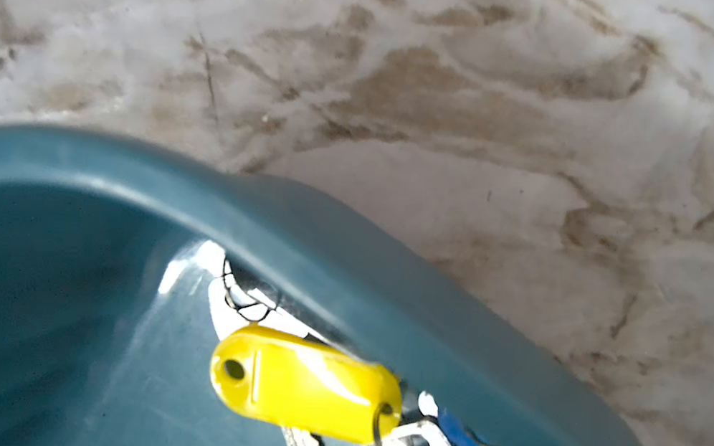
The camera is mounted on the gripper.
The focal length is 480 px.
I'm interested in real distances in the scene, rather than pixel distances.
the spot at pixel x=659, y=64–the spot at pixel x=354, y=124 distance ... 6.6 cm.
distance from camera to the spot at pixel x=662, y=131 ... 9.7 cm.
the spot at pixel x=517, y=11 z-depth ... 10.0 cm.
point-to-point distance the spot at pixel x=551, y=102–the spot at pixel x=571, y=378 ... 5.9 cm.
